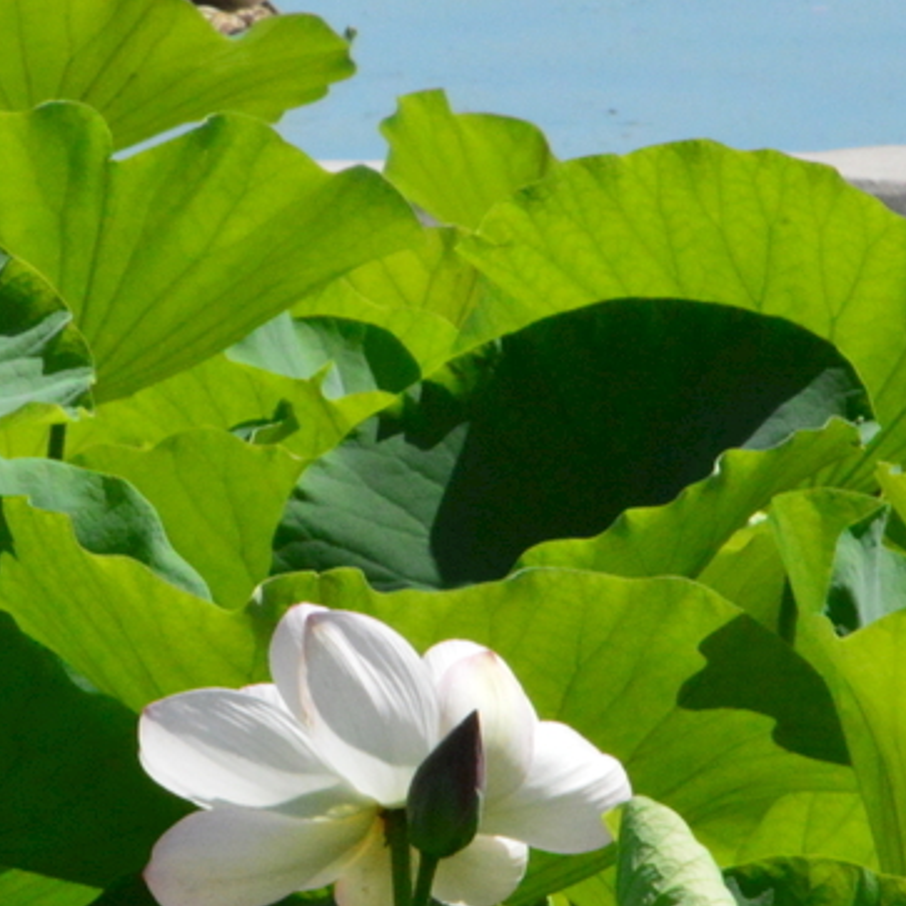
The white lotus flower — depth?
Its depth is about 1.37 meters.
